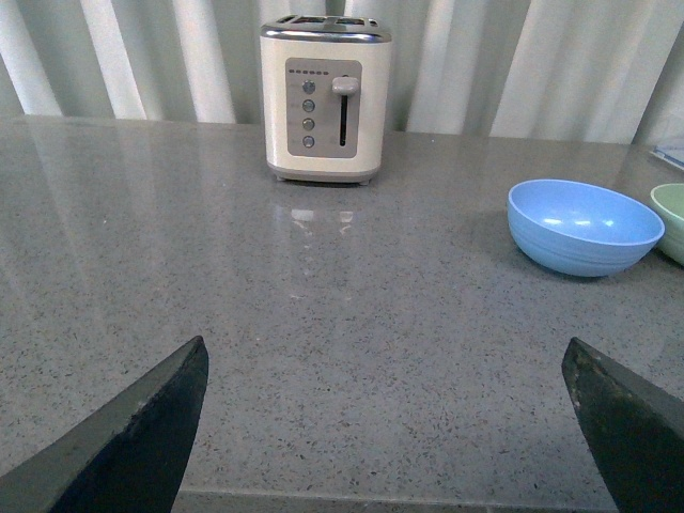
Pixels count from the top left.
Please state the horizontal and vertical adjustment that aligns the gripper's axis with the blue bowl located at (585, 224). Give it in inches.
It's 9.8 inches right and 4.7 inches down.

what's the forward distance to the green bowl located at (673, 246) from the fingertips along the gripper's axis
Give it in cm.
That'd be 28.7 centimetres.

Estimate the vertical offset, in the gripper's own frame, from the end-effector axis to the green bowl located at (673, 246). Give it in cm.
You'd move 12.3 centimetres down.

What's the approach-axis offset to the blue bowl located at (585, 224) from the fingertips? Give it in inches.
12.9 inches along the approach axis.

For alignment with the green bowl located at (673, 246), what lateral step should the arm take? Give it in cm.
I'd say 31.6 centimetres right.

